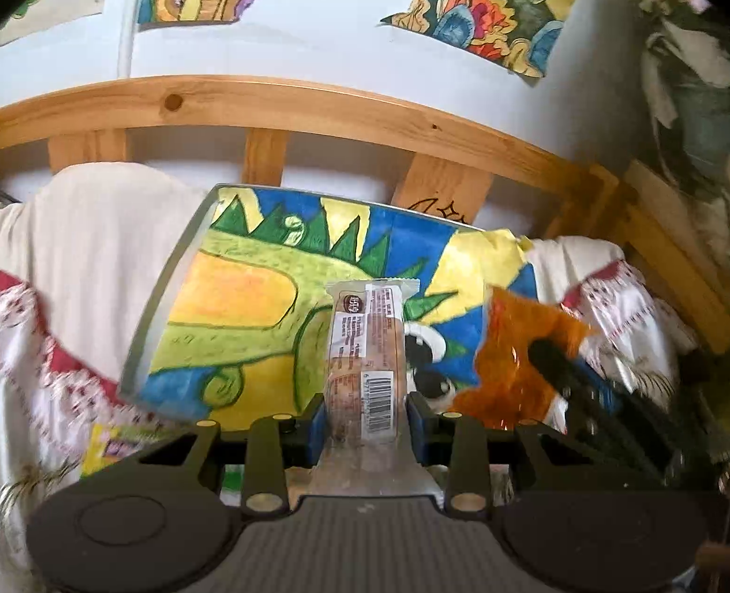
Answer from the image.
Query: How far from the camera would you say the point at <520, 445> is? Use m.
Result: 0.079 metres
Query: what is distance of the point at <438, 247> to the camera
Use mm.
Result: 373 millimetres
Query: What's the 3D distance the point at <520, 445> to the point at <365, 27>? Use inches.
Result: 16.5 inches
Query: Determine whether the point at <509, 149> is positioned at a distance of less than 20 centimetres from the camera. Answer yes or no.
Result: No
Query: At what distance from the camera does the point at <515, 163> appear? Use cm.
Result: 39.3 centimetres
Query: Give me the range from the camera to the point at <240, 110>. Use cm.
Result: 29.7 centimetres
